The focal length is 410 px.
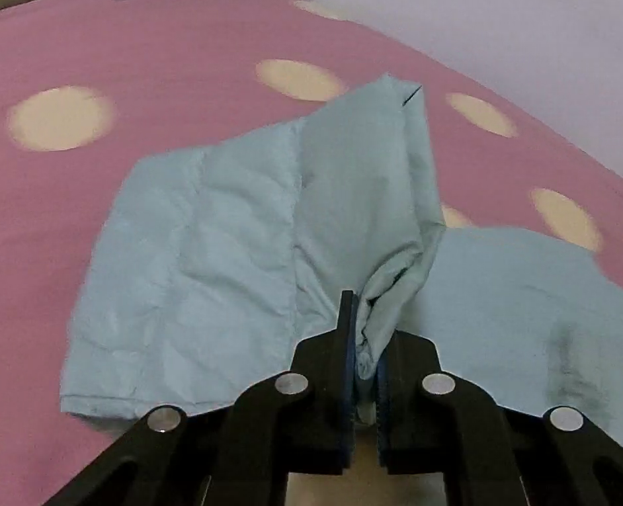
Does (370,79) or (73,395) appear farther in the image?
(370,79)

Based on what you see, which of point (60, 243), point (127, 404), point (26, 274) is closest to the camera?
point (127, 404)

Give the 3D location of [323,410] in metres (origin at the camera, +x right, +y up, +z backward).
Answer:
(0.002, -0.032, -0.078)

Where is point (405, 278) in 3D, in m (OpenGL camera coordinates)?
(0.029, -0.008, -0.125)

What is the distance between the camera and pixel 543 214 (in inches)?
16.41

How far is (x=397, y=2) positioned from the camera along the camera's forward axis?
0.64 meters

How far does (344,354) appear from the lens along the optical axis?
9.2cm

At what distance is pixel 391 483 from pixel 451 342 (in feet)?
0.35

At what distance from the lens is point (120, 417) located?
0.552 feet

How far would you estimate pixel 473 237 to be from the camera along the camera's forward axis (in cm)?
33.3

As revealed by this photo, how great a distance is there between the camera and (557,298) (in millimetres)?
309

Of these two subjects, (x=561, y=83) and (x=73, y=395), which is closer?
(x=73, y=395)

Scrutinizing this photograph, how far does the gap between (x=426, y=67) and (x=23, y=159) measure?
1.989 ft

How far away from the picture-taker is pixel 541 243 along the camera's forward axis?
355mm

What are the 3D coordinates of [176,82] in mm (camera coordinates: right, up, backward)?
(-148, 174, -388)

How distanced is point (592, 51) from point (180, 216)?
67.9 cm

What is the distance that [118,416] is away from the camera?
16.8cm

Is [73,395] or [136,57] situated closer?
[73,395]

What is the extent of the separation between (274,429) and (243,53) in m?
0.50

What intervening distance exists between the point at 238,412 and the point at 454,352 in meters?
0.21

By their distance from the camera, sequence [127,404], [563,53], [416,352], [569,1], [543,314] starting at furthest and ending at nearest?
1. [563,53]
2. [569,1]
3. [543,314]
4. [127,404]
5. [416,352]

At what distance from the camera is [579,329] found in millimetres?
288

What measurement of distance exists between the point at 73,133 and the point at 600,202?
0.65m
